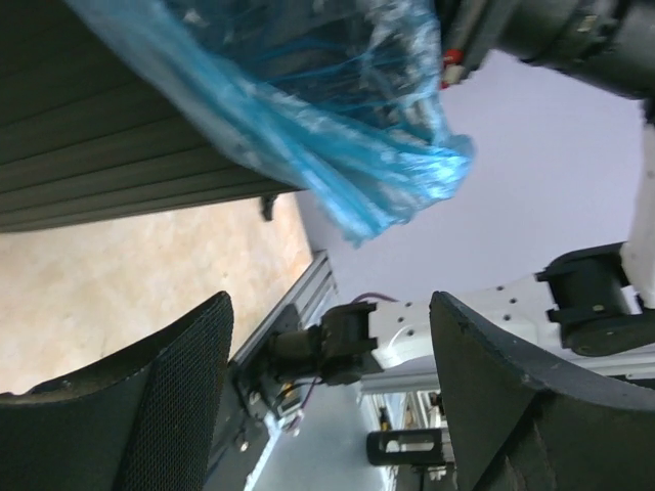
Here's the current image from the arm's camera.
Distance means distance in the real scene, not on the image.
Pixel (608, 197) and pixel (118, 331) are 72.7 centimeters apart.
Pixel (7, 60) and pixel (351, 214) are 13.3 centimeters apart.
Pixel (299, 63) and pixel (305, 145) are 2.6 centimeters apart.
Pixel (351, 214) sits 16.4 centimeters from the camera.
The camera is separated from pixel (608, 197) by 70.3 centimeters.
